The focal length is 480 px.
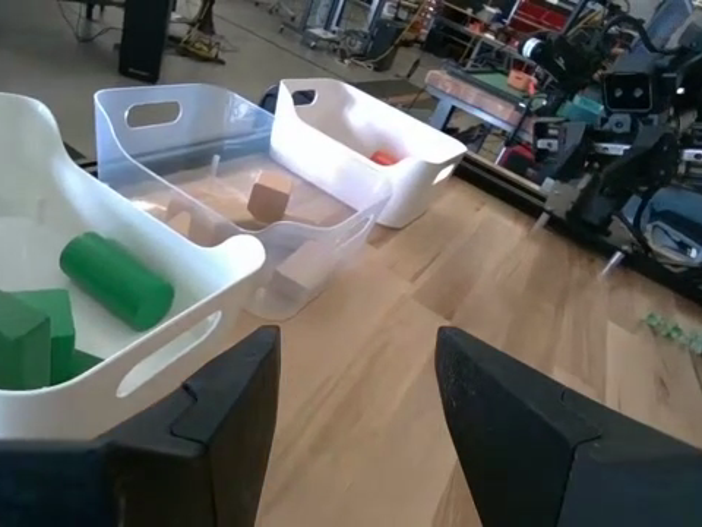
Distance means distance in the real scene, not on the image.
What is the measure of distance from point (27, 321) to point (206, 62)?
4505mm

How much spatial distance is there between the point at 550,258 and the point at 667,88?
21.2cm

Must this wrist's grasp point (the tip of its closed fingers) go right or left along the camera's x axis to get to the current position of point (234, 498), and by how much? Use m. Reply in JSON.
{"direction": "left", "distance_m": 0.020}

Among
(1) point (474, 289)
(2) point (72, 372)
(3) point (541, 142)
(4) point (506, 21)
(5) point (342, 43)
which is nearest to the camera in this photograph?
(2) point (72, 372)

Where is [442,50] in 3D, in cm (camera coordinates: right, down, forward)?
(94.9, -222.4, 502.1)

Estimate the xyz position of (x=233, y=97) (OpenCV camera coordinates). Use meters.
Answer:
(-0.103, -0.145, 0.409)

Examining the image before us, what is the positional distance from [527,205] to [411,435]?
0.52 meters

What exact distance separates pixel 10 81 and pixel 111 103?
2.96m

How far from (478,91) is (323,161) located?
1462 mm

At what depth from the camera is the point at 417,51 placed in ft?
16.89

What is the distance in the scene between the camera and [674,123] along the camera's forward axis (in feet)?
1.60

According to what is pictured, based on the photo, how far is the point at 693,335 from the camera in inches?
21.07

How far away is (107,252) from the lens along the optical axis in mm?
260

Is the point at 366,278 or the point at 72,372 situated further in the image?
the point at 366,278

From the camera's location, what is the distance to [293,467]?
0.23 meters

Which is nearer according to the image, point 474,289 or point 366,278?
point 366,278

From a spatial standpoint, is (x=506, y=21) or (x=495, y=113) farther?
(x=506, y=21)

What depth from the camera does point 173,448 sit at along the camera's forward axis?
2.15 inches

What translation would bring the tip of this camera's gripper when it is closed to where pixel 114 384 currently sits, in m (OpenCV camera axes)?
(-0.084, 0.021, 0.046)

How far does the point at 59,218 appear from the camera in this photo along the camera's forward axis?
0.962 feet

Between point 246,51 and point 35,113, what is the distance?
16.436 feet

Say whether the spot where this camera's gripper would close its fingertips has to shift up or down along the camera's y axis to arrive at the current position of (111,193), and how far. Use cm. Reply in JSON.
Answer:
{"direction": "up", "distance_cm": 6.0}

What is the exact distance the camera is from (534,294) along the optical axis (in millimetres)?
496

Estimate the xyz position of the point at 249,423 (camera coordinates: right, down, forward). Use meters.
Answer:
(-0.016, 0.025, 0.073)

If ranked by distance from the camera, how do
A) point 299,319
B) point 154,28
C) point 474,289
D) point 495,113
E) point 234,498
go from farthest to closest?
point 154,28 → point 495,113 → point 474,289 → point 299,319 → point 234,498

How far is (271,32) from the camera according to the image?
5.47m

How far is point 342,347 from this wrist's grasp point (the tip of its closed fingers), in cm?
21.3
